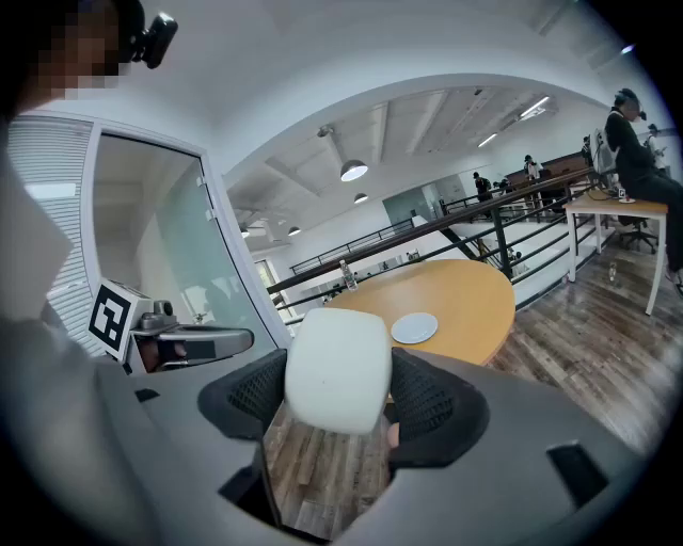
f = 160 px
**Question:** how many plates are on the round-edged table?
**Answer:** there's one plate on it.

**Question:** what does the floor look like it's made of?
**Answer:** wood planks

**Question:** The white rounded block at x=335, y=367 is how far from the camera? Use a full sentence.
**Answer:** The white rounded block at x=335, y=367 sits 7.2 cm from the camera.

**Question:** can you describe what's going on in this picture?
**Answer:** a gripper is holding a pale rounded object up in front of a wooden table in a bright indoor space with white walls. there's a railing behind the table, and a few people are around in the background, one of them sitting on a table at the right. a glass door and a black and white marker are on the left.

